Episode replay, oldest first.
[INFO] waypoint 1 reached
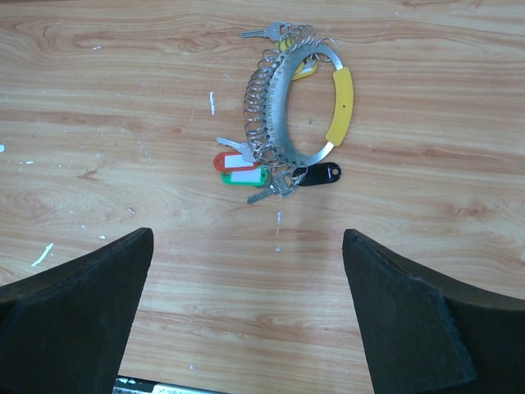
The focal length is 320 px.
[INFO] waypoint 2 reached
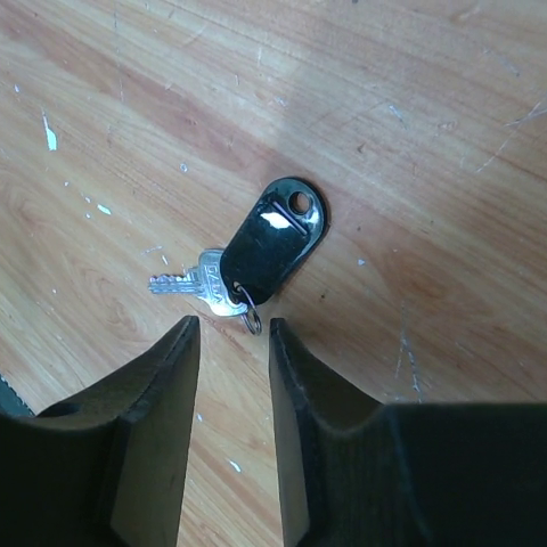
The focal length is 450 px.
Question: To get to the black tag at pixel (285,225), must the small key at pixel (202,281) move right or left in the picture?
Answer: right

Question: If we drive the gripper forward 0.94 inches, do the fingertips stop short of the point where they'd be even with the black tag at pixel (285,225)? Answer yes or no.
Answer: No

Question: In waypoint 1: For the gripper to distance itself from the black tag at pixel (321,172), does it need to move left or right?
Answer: left

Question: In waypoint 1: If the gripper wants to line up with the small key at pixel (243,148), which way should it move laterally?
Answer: left

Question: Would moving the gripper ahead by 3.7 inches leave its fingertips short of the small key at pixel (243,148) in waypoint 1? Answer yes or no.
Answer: Yes

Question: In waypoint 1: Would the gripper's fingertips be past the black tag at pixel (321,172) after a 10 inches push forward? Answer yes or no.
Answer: Yes

